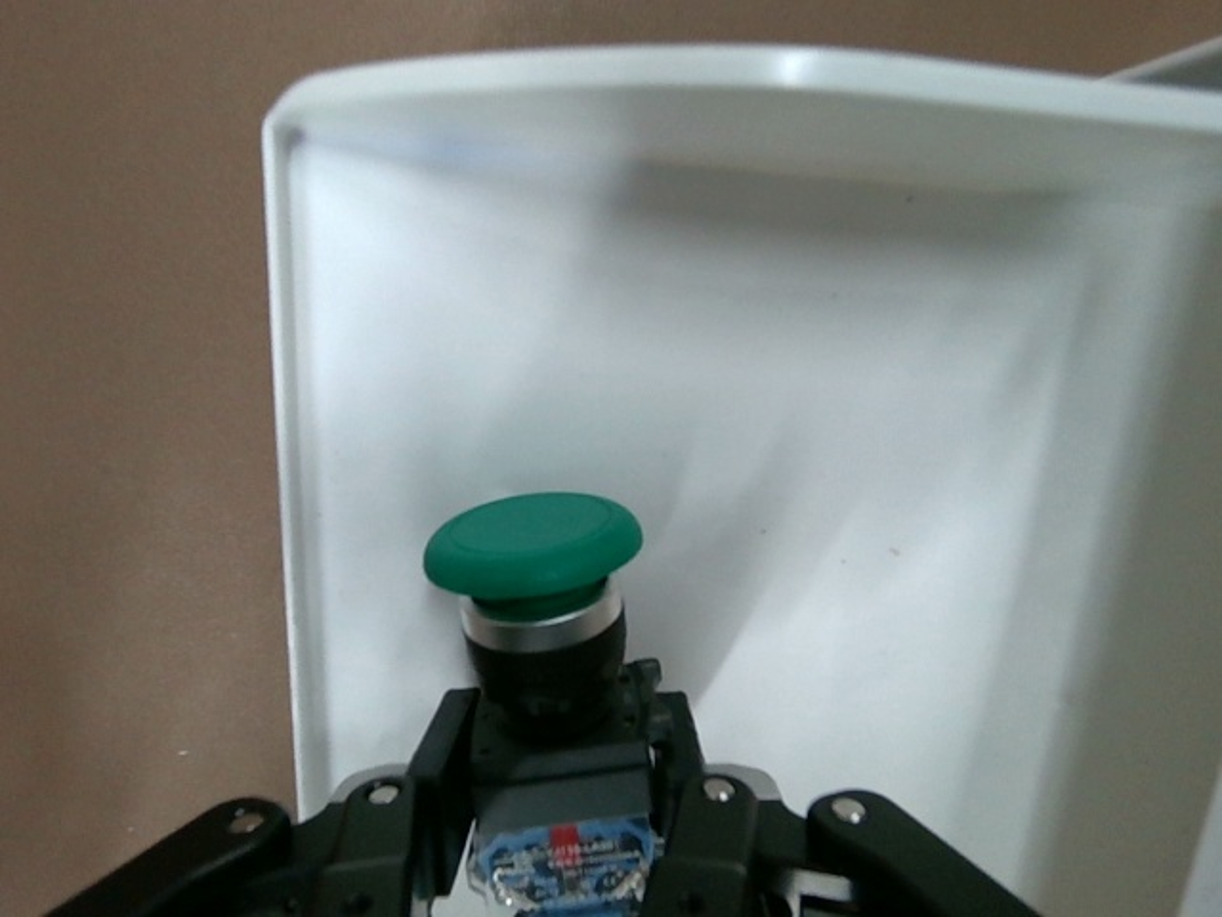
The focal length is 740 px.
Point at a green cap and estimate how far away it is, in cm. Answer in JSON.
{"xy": [531, 554], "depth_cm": 12.5}
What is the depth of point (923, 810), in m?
0.20
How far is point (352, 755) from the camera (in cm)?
15.6
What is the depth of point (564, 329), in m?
0.15
